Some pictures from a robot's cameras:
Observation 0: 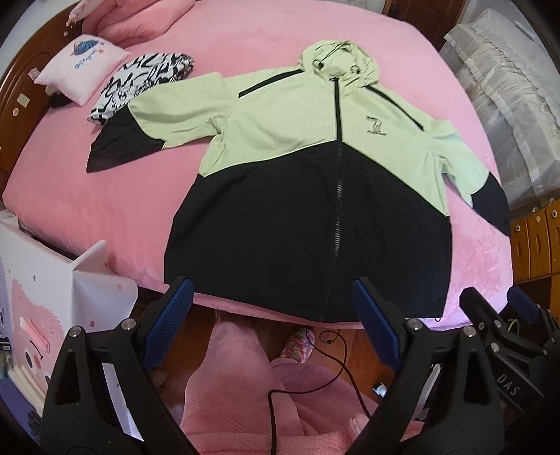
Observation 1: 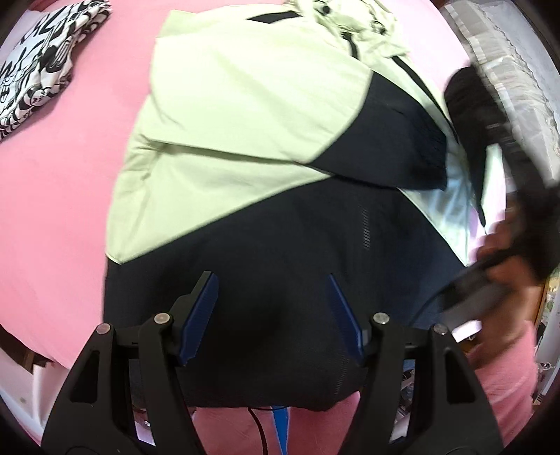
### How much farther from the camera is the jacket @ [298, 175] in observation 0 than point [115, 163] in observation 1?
182 mm

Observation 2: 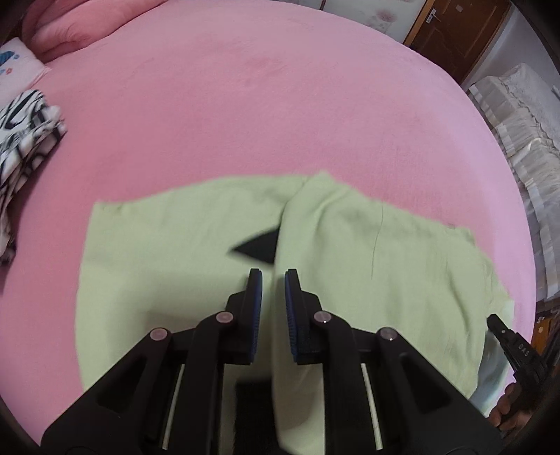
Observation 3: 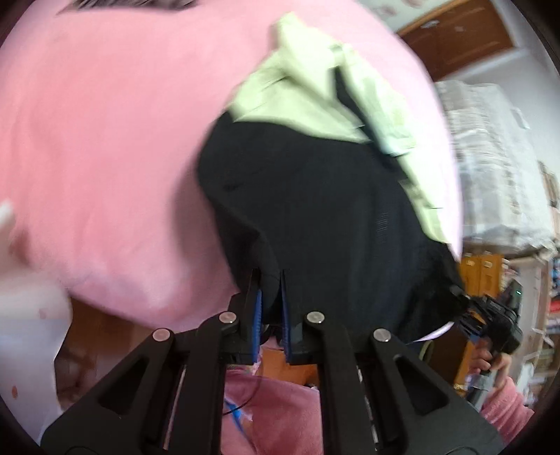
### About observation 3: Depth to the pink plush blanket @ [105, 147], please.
165 mm

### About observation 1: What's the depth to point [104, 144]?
226 mm

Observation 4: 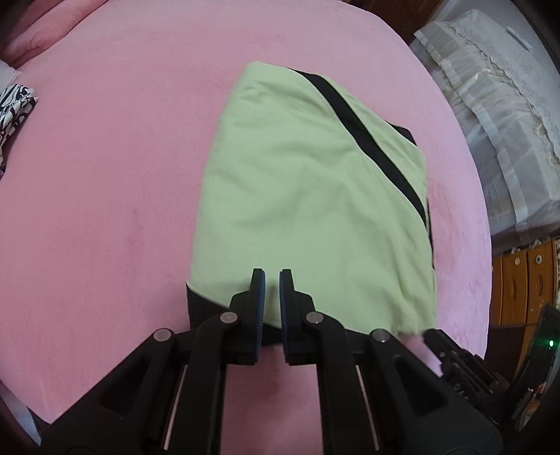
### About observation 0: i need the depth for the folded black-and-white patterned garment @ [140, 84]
491 mm

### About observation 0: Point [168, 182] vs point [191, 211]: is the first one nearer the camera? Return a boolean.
false

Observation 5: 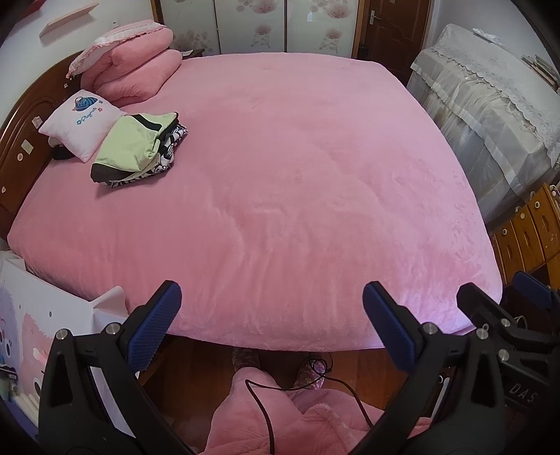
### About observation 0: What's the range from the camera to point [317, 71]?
514 mm

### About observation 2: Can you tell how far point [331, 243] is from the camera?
141 mm

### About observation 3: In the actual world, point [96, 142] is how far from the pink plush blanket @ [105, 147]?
15 mm

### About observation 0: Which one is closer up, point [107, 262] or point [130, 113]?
point [107, 262]

